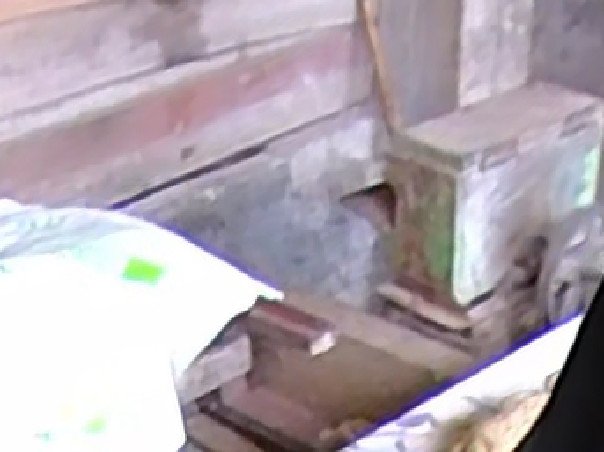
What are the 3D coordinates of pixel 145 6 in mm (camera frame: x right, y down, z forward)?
(-265, -374, 2002)

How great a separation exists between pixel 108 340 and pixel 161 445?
155 millimetres

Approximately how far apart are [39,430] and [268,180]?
1094 mm

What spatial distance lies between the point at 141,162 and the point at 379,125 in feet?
2.17

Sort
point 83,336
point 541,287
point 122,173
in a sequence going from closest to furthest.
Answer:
point 83,336, point 541,287, point 122,173

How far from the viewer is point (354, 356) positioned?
1.86 meters

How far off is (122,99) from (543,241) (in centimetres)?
78.9

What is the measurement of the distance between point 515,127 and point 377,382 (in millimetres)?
456

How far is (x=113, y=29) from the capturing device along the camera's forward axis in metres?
1.98

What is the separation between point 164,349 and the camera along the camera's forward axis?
156.2 cm

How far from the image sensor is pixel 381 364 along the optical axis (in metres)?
1.85

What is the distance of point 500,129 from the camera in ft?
5.39

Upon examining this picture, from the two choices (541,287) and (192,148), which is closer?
(541,287)

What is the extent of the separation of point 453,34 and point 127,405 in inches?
47.62

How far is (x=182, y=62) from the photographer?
2.15 meters

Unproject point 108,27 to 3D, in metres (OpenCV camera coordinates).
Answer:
(-0.323, -0.332, 1.964)

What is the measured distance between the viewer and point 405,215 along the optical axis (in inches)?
67.58

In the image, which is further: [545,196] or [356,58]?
[356,58]

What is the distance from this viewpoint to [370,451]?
44.07 inches

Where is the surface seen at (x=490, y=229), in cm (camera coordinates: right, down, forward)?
(26.1, 0.5, 169.0)

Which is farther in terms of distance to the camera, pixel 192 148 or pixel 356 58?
pixel 356 58

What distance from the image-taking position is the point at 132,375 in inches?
59.36

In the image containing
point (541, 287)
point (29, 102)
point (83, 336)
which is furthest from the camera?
point (29, 102)
